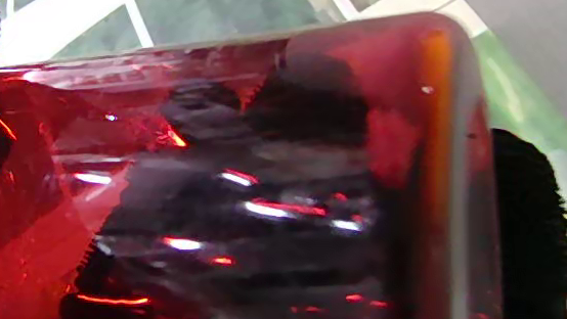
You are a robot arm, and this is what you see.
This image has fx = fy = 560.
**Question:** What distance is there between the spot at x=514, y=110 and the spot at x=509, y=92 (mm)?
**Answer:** 16 millimetres

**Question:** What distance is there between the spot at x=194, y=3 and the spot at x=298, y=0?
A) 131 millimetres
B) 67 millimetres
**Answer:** A

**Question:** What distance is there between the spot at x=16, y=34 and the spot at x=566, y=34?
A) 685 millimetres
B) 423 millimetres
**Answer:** A

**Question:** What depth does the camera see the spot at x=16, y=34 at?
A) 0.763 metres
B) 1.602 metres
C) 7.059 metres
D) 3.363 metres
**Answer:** A

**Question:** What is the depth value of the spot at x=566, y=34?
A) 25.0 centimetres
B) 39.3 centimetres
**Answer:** B

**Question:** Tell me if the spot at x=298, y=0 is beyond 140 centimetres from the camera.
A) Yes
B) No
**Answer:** B

